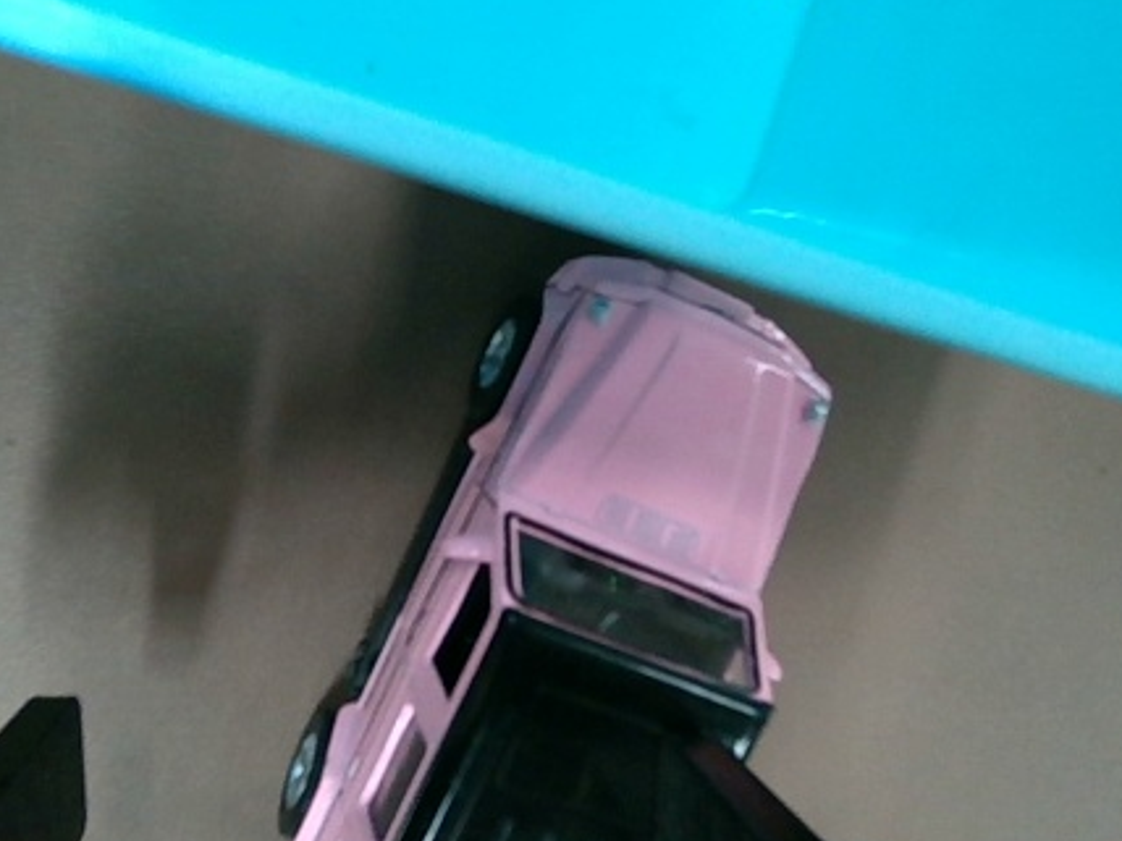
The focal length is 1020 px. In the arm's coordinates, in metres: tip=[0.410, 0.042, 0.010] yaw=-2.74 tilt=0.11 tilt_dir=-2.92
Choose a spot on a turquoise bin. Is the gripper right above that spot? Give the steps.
Turquoise bin: pixel (882, 22)
Where the gripper would land: (387, 724)
Gap right in the image ≈ 0.075 m
Gap up in the image ≈ 0.109 m
Image right, in the arm's axes = (cos(yaw), sin(yaw)) = (cos(-2.74), sin(-2.74)) = (-0.920, -0.391)
Image up, in the arm's axes = (-sin(yaw), cos(yaw)) = (0.391, -0.920)
Move = gap right * image right + gap up * image up = 0.075 * (-0.920, -0.391) + 0.109 * (0.391, -0.920) = (-0.026, -0.130) m
Goal = tip + move = (0.410, 0.042) + (-0.026, -0.130) = (0.384, -0.088) m
Distance to move = sqrt((-0.026)^2 + (-0.130)^2) = 0.133 m
Lined up (within 0.02 m)? 0.133 >= 0.02, so no
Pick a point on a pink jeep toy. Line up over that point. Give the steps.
Pink jeep toy: pixel (619, 483)
Where the gripper would land: (387, 724)
Gap right in the image ≈ 0.034 m
Gap up in the image ≈ 0.043 m
Image right, in the arm's axes = (cos(yaw), sin(yaw)) = (cos(-2.74), sin(-2.74)) = (-0.920, -0.391)
Image up, in the arm's axes = (-sin(yaw), cos(yaw)) = (0.391, -0.920)
Move = gap right * image right + gap up * image up = 0.034 * (-0.920, -0.391) + 0.043 * (0.391, -0.920) = (-0.014, -0.053) m
Goal = tip + move = (0.410, 0.042) + (-0.014, -0.053) = (0.396, -0.011) m
Distance to move = sqrt((-0.014)^2 + (-0.053)^2) = 0.055 m
Lined up before the move (within 0.02 m)? 0.055 >= 0.02, so no
